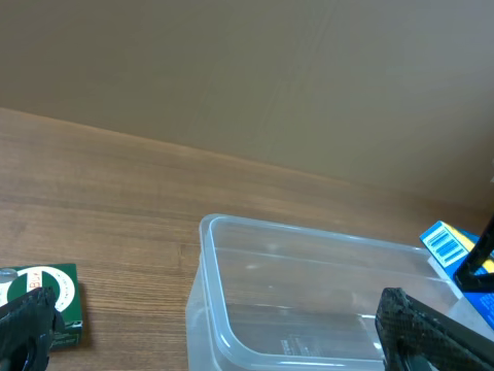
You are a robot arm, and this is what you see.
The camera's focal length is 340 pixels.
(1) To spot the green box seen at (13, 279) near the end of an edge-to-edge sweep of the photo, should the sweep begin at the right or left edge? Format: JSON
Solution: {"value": "right"}
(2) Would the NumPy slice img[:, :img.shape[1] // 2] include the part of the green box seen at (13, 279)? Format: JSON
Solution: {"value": "yes"}
